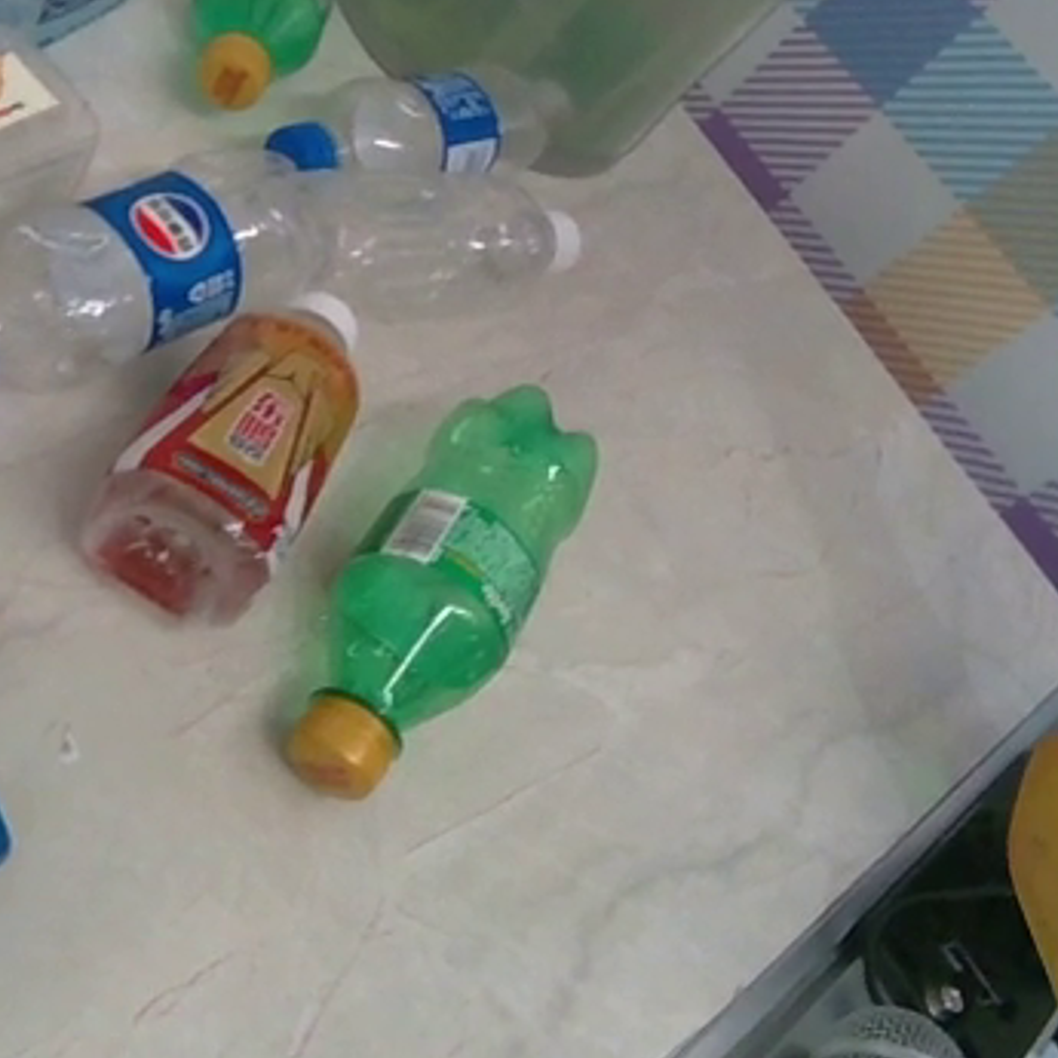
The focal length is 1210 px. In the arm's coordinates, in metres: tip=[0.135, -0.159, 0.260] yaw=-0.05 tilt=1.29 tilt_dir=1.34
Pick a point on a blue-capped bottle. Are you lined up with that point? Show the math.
Blue-capped bottle: at (87, 286)
Where the gripper would land if lowered straight down: left of the picture
Offset right in the picture ≈ 0.002 m
Offset up in the picture ≈ 0.244 m
Picture right, in the arm's axes = (cos(yaw), sin(yaw)) = (cos(-0.05), sin(-0.05)) = (0.999, -0.050)
Picture up, in the arm's axes = (-sin(yaw), cos(yaw)) = (0.050, 0.999)
Move = offset right * picture right + offset up * picture up = 0.002 * (0.999, -0.050) + 0.244 * (0.050, 0.999) = (0.014, 0.244) m
New position = tip + move = (0.135, -0.159) + (0.014, 0.244) = (0.149, 0.085) m
Distance to move = sqrt(0.014^2 + 0.244^2) = 0.244 m
Lined up (within 0.02 m)? 0.244 >= 0.02, so no
